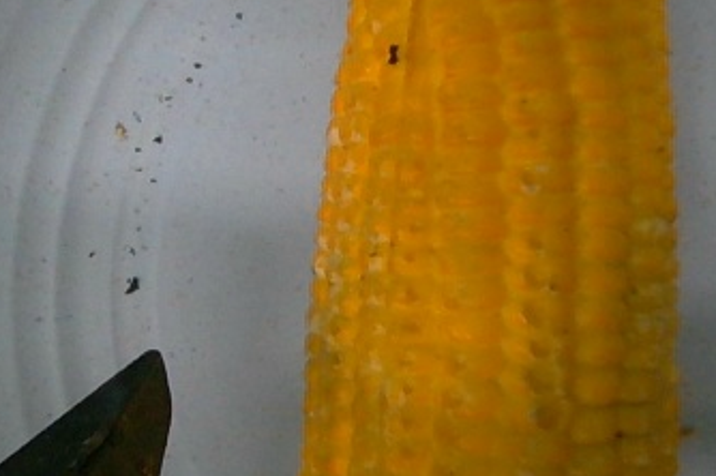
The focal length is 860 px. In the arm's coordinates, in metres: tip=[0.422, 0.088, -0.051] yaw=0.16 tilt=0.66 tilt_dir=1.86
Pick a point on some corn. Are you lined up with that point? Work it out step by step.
Corn: pixel (491, 429)
Spot straight below the gripper: (501, 373)
Gap right in the image ≈ -0.001 m
Gap up in the image ≈ -0.005 m
Image right, in the arm's axes = (cos(yaw), sin(yaw)) = (cos(0.16), sin(0.16)) = (0.987, 0.159)
Image up, in the arm's axes = (-sin(yaw), cos(yaw)) = (-0.159, 0.987)
Move = gap right × image right + gap up × image up = -0.001 × (0.987, 0.159) + (-0.005) × (-0.159, 0.987) = (0.000, -0.005) m
Goal = tip + move = (0.422, 0.088) + (0.000, -0.005) = (0.422, 0.083) m
Distance to move = √(0.000² + (-0.005)²) = 0.005 m
Lined up (within 0.02 m)? 0.005 < 0.02, so yes
